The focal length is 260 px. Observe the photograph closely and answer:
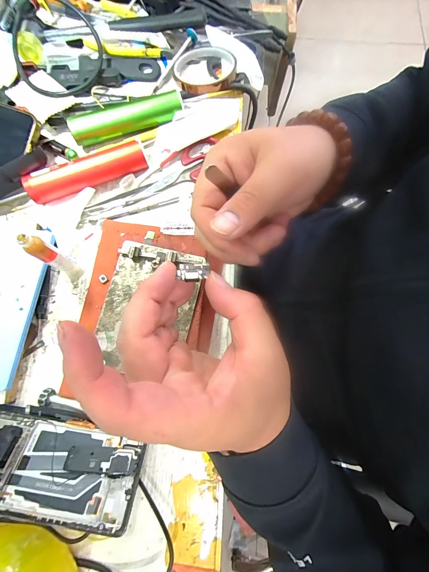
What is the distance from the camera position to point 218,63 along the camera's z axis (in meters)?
0.384

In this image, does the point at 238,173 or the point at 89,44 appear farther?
the point at 89,44

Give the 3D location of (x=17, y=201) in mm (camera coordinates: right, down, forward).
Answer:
(-247, -106, 328)

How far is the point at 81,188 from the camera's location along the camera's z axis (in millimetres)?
321

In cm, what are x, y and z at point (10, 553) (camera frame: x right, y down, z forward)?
(-16.2, 21.2, 20.8)

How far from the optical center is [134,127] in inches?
13.46

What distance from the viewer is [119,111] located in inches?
12.84

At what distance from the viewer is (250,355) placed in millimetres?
150

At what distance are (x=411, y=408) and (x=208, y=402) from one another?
0.449ft

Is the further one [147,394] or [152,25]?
[152,25]

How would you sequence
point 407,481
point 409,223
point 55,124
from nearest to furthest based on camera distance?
point 407,481 < point 409,223 < point 55,124

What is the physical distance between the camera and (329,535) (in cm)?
17.9

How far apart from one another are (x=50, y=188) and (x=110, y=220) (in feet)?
0.247

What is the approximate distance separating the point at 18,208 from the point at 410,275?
1.368 ft

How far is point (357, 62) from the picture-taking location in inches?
57.55

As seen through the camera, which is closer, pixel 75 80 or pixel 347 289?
pixel 347 289

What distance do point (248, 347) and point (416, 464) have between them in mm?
127

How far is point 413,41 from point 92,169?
7.001 ft

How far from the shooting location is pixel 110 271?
30.4cm

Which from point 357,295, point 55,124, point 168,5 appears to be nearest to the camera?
point 357,295

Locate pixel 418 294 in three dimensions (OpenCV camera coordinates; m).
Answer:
(0.132, 0.006, 0.169)

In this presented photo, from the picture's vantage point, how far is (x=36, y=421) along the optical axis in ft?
0.857

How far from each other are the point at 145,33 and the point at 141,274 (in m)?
0.353
